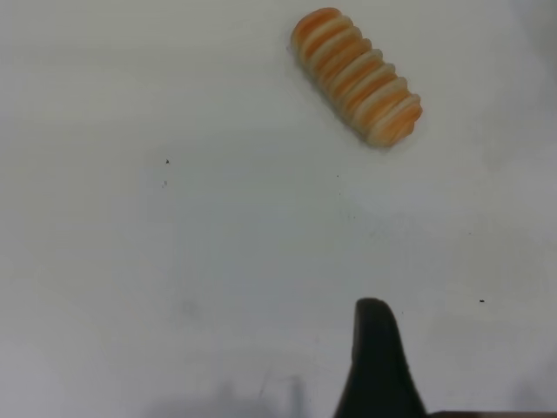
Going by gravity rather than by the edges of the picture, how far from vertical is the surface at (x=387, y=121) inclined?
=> ~66 deg
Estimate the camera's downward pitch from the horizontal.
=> ~71 deg
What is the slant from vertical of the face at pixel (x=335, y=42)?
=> ~83 deg
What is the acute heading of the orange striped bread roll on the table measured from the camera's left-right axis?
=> ~53 deg
